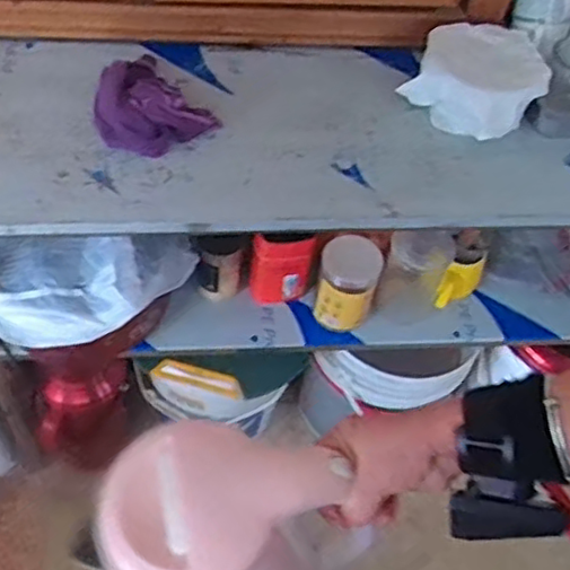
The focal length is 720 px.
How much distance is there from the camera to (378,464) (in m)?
0.490

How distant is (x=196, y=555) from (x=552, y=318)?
0.911 m

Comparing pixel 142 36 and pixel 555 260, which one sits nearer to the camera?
pixel 142 36

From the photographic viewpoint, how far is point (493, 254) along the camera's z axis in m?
1.169

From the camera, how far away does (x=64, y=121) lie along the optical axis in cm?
88.8

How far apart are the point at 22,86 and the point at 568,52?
71.1cm

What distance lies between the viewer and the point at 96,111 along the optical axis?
34.70 inches

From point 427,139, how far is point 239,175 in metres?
0.260

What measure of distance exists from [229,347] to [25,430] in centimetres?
45.6

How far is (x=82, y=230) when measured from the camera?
81.4 centimetres

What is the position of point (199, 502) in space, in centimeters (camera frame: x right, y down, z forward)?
(-5.5, 13.8, 46.5)

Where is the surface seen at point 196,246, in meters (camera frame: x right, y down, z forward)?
(-0.125, -0.055, 1.016)

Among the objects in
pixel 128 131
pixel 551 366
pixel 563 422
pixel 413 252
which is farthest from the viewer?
pixel 551 366

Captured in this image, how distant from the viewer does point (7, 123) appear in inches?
34.62

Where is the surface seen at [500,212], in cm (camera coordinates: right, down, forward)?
(27.9, -9.5, 95.7)

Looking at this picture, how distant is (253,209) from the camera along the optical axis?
84.6 cm

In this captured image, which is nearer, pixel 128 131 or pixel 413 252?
pixel 128 131

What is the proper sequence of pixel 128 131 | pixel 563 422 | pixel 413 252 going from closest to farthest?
1. pixel 563 422
2. pixel 128 131
3. pixel 413 252

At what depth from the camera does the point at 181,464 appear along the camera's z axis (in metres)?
0.481

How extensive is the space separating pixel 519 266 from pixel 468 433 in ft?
2.473

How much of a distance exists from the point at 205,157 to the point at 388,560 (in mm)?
871

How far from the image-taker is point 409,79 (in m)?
0.992
